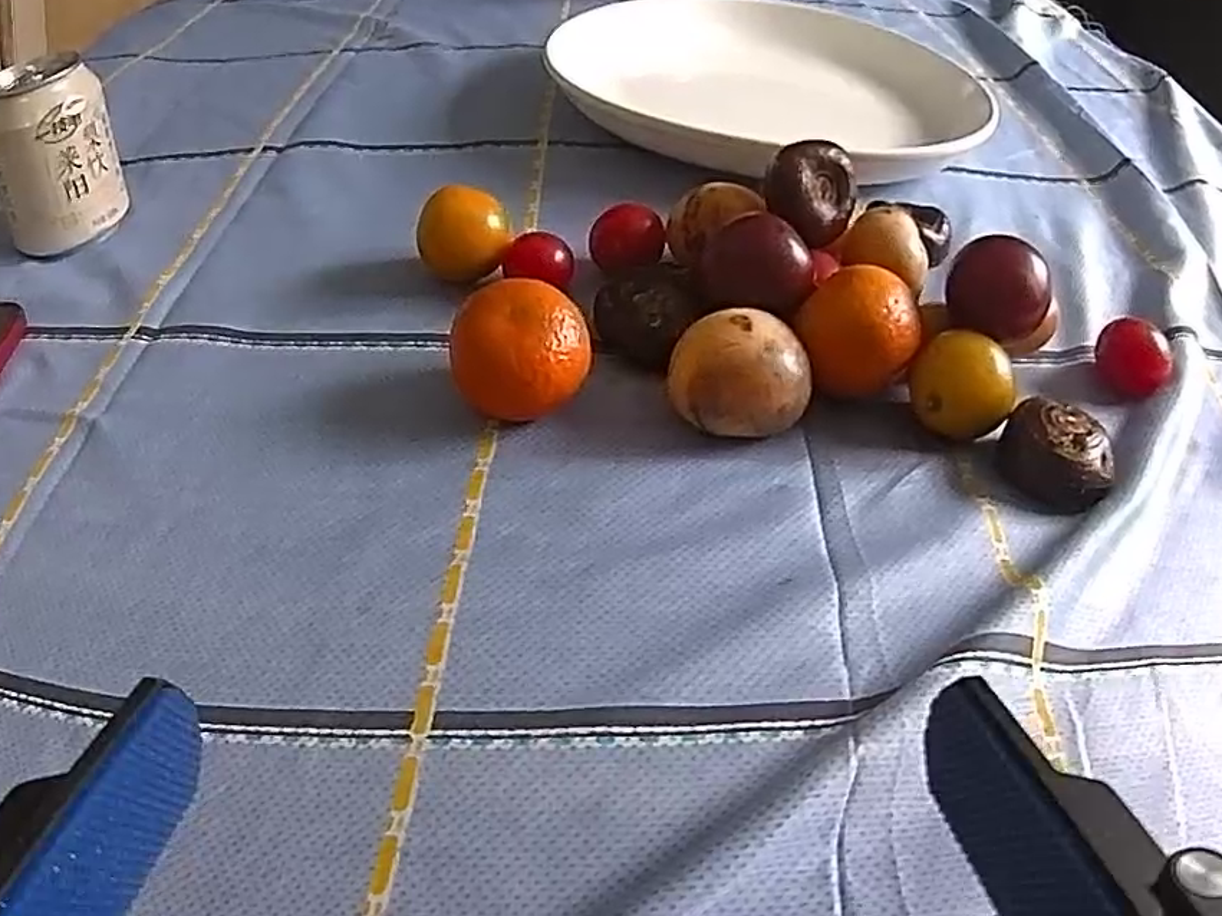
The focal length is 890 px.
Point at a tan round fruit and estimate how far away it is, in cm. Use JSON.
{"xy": [735, 374], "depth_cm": 26.6}
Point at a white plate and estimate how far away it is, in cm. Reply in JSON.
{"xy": [712, 82], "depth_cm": 50.1}
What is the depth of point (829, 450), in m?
0.28
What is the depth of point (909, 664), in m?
0.20
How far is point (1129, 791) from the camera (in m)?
0.17
